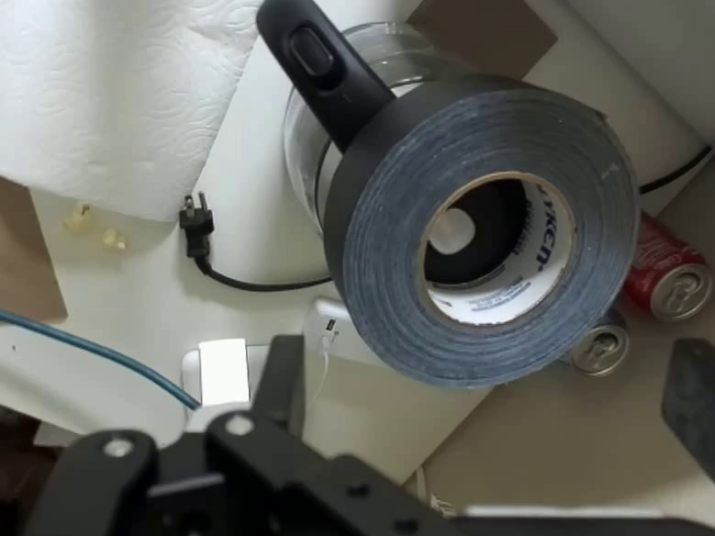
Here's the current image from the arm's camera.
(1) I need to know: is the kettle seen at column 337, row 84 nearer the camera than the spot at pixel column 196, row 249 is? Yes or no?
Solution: Yes
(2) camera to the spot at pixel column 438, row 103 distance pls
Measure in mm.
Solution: Roughly 292 mm
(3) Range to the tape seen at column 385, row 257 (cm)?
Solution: Roughly 31.1 cm
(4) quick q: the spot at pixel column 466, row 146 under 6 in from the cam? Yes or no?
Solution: No
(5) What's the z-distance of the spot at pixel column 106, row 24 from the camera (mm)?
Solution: Roughly 482 mm
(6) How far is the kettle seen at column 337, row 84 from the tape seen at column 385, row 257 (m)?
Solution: Roughly 0.093 m
